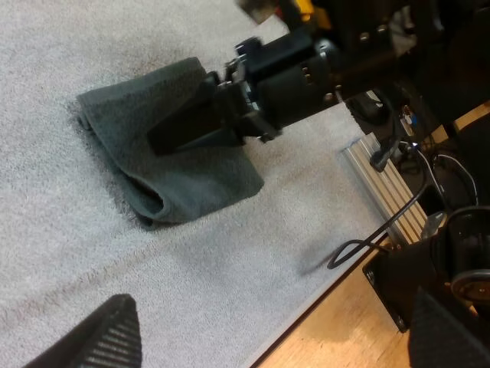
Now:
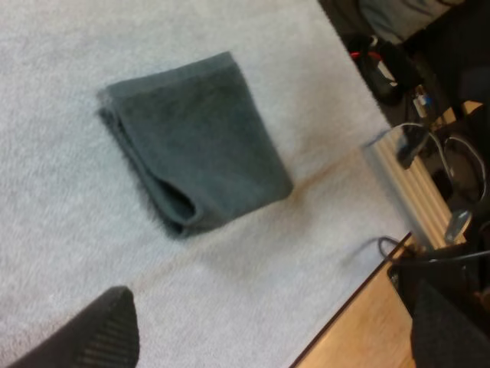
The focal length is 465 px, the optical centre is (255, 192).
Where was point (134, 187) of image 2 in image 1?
[109, 182]
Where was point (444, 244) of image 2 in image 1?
[418, 242]
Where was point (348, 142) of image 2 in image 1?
[323, 148]
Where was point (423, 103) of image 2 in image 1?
[409, 122]
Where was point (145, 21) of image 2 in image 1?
[124, 37]
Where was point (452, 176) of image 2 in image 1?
[443, 192]
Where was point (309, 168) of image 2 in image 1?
[283, 170]
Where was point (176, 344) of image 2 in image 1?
[148, 326]
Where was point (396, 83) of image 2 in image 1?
[381, 104]
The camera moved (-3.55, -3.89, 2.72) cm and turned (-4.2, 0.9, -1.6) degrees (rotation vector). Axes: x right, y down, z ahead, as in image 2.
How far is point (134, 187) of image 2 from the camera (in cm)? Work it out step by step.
Same point in image 1: (109, 182)
Lens distortion: small
Without the rotation = (109, 182) rotated by (4.2, -0.9, 1.6) degrees = (101, 143)
Disparity in y = 143 - 187 = -44 px
Pixels from centre = 143 - 192 = -49 px
Depth = (focal length * move down - pixels from centre * move ahead) / disparity = (465 * (-3.89) - (-49) * 2.72) / (-44) = (-1808.85 - (-133.28)) / (-44) = -1675.57 / (-44) = 38.1 cm
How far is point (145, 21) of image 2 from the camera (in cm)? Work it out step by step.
Same point in image 1: (124, 37)
Lens distortion: small
Without the rotation = (124, 37) rotated by (4.2, -0.9, 1.6) degrees = (117, -7)
Disparity in x = 117 - 145 = -28 px
Pixels from centre = 117 - 255 = -138 px
Depth = (focal length * move right - pixels from centre * move ahead) / disparity = (465 * (-3.55) - (-138) * 2.72) / (-28) = (-1650.75 - (-375.36)) / (-28) = -1275.39 / (-28) = 45.5 cm
